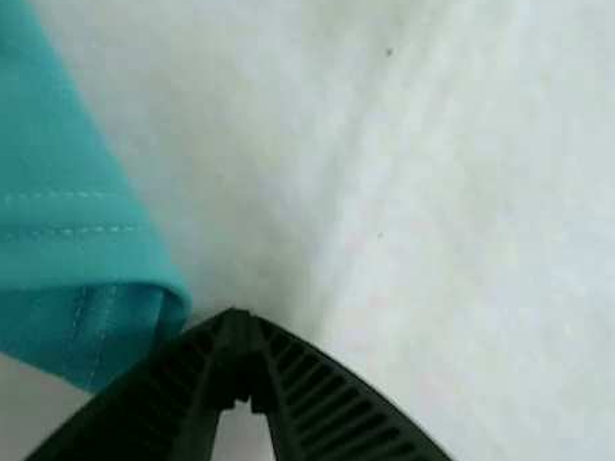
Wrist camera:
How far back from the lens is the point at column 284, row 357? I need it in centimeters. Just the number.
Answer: 11.0
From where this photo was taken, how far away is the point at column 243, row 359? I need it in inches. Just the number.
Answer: 4.5
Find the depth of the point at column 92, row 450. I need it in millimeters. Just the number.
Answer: 87
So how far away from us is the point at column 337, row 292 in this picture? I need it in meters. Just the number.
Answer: 0.130
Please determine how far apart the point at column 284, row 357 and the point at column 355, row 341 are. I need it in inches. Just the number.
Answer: 1.2
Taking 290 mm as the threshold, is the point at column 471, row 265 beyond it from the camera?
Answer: no
